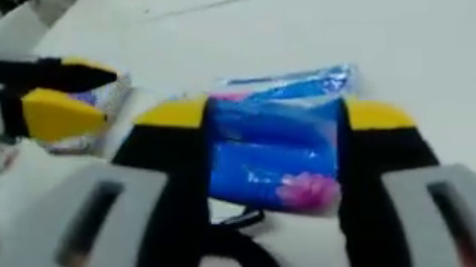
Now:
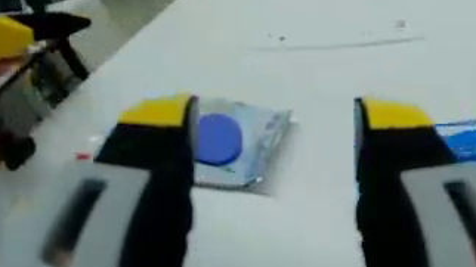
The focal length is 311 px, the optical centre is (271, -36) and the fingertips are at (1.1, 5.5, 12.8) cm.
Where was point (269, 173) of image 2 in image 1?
[107, 137]
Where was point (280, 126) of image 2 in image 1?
[115, 89]
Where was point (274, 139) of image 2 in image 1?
[108, 102]
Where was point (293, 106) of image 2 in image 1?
[133, 72]
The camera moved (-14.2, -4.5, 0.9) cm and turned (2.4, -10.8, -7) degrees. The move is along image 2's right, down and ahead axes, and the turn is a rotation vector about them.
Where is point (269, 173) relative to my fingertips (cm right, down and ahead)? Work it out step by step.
Same point in image 1: (107, 137)
Lens distortion: too large to triangulate
Estimated depth: about 27.2 cm
Right of the camera: about -0.3 cm
Down from the camera: about 21.9 cm
From the fingertips = (right, down, depth) - fingertips = (-0.3, 21.9, 27.2) - (1.1, 5.5, 12.8) = (-1.4, 16.4, 14.4) cm
Would the fingertips close on that exact spot? no
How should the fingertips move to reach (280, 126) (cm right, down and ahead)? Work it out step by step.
Same point in image 1: (115, 89)
Lens distortion: too large to triangulate
Estimated depth: about 30.9 cm
Right of the camera: about 0.9 cm
Down from the camera: about 17.8 cm
From the fingertips = (right, down, depth) - fingertips = (0.9, 17.8, 30.9) - (1.1, 5.5, 12.8) = (-0.2, 12.3, 18.1) cm
Would the fingertips close on that exact spot? no
